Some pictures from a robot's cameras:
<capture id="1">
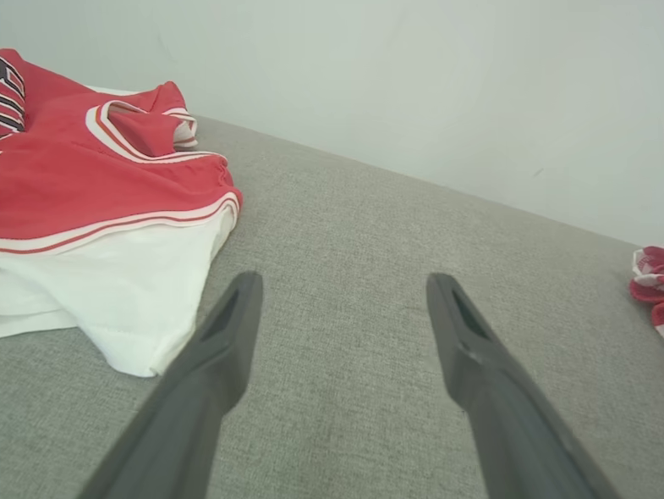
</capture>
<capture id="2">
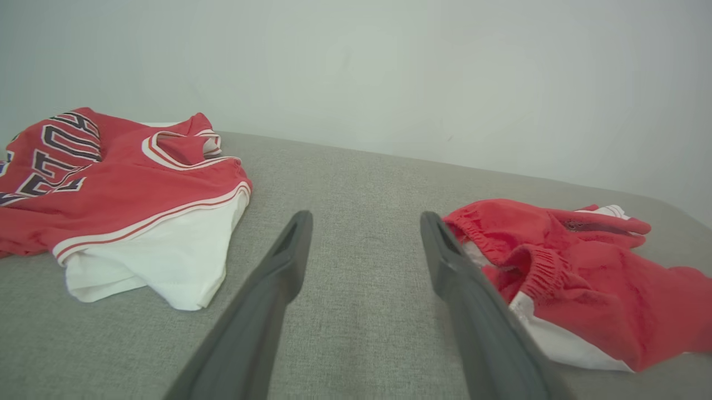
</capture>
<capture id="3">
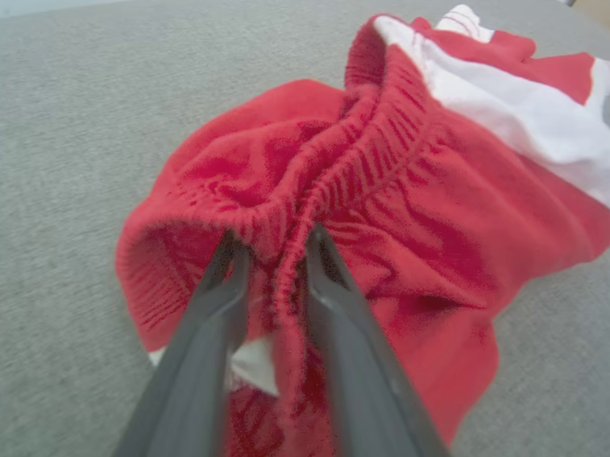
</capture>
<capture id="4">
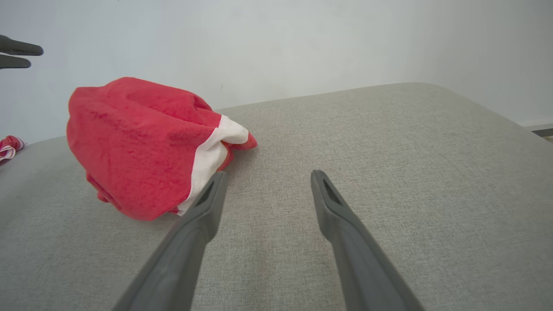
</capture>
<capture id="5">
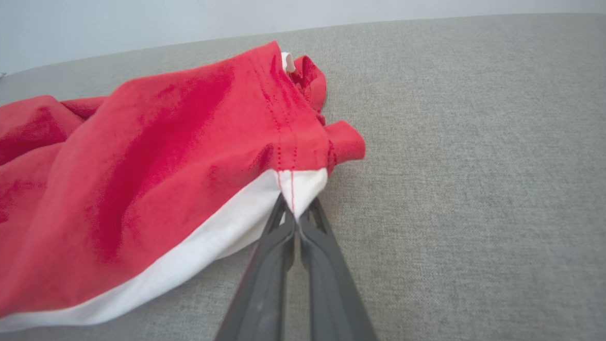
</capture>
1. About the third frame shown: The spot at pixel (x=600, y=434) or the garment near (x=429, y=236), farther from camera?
the spot at pixel (x=600, y=434)
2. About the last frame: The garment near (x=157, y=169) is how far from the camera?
4.6 inches
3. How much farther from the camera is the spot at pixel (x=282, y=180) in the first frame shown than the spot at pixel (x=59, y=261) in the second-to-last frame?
6.2 inches
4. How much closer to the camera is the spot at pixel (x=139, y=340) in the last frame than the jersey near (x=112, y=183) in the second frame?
5.4 inches
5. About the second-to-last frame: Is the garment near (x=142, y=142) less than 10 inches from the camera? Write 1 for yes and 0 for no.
1
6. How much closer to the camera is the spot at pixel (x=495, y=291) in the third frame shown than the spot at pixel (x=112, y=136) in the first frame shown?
6.3 inches
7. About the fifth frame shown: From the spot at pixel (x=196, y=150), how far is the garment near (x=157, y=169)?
0.8 inches
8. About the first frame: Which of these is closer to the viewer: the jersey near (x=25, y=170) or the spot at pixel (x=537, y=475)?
the spot at pixel (x=537, y=475)
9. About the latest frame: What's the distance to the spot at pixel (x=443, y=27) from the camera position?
10.5 inches
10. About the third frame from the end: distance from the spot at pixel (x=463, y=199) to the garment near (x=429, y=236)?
0.6 inches
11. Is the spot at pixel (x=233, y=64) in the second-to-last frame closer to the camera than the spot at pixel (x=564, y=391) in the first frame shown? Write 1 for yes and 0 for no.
0
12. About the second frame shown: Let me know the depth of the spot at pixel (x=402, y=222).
11.3 inches
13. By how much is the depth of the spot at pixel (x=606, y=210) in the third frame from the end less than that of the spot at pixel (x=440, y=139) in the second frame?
19.0 inches
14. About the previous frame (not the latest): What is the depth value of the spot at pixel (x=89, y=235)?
8.4 inches
